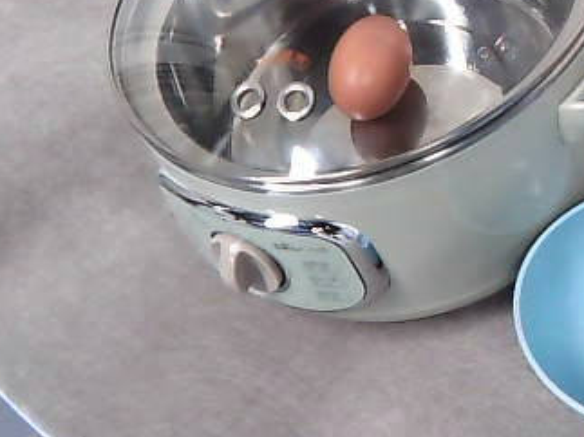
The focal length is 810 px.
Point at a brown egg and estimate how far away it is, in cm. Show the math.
Position in the image: (367, 76)
Endpoints: (334, 103), (405, 33)
Size in the image = sqrt((405 - 334)**2 + (103 - 33)**2) = 100 px
Real size ~ 5.0 cm
Distance = focal length * real size / size in the image = 810 * 5.0 / 100 = 40.5 cm
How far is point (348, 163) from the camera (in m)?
0.465
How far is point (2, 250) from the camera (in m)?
0.542
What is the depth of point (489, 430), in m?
0.391
